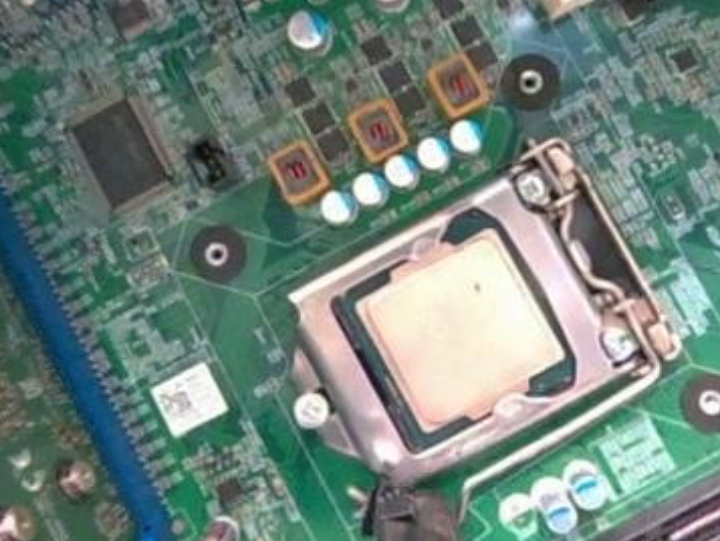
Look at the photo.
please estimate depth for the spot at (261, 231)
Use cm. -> 17.1
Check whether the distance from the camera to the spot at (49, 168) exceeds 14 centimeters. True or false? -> True
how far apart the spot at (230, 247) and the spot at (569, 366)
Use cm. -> 7.4
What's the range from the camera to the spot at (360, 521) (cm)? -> 17.1
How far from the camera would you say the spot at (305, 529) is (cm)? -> 17.2
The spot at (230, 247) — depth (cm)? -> 17.1
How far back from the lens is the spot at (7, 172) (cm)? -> 17.4
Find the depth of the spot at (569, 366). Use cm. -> 16.2
